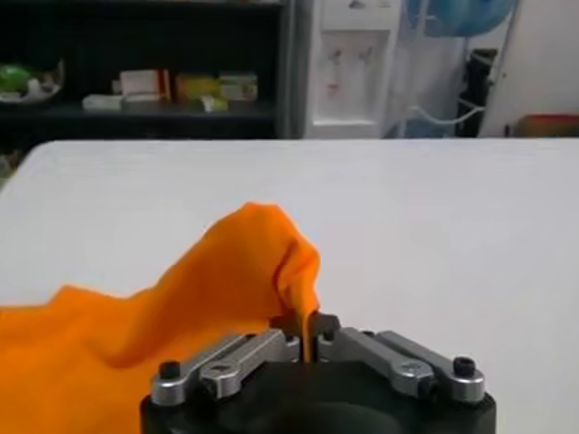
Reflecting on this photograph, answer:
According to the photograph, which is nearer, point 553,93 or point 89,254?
point 89,254

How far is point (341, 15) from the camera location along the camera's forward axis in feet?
4.58

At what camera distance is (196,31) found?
167.7 cm

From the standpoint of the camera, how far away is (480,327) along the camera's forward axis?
0.35 meters

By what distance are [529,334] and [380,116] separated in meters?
1.37

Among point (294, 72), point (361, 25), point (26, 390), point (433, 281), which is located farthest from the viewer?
point (294, 72)

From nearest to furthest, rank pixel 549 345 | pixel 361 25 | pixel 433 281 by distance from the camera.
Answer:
pixel 549 345, pixel 433 281, pixel 361 25

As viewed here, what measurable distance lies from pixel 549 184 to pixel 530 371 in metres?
0.32

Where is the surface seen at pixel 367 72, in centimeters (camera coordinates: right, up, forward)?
(26.7, 49.8, 154.4)

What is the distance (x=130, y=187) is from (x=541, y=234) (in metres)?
0.44

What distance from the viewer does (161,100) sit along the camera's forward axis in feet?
5.59

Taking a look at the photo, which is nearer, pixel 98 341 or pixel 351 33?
pixel 98 341

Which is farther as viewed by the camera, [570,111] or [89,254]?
[570,111]

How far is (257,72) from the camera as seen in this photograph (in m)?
1.78

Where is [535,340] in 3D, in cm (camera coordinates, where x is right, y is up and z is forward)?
(18.6, -9.3, 34.2)

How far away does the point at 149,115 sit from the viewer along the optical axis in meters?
1.58

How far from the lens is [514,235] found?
1.505ft

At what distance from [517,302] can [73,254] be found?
1.268ft

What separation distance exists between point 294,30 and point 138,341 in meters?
1.50

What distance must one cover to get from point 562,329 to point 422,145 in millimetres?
342

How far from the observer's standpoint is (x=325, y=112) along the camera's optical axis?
1.59 m

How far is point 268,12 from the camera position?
65.31 inches

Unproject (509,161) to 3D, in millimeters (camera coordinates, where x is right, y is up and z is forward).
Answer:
(296, 75, 608)
